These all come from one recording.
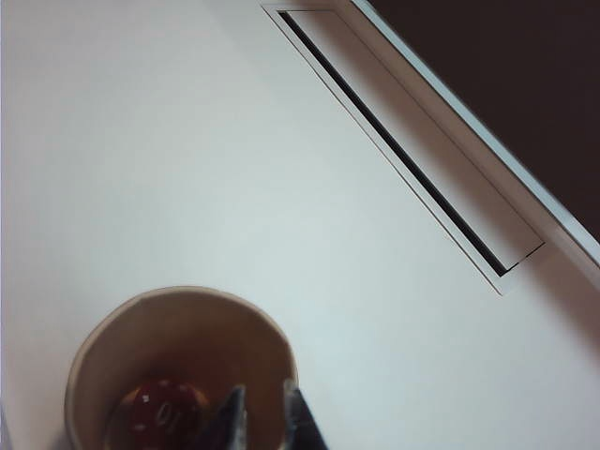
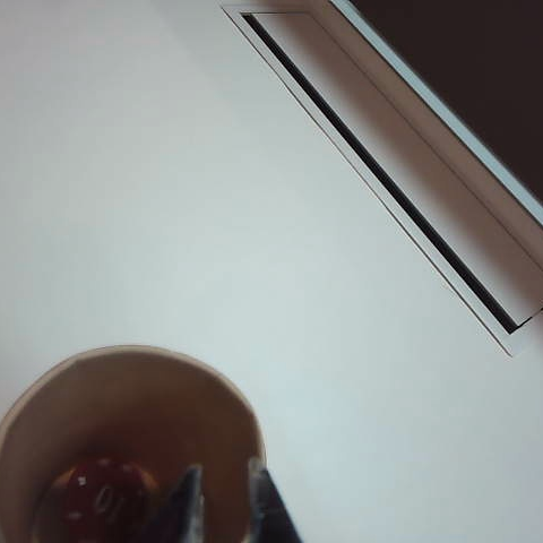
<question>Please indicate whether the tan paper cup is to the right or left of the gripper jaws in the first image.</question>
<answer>left</answer>
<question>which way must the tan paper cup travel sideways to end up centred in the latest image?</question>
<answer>right</answer>
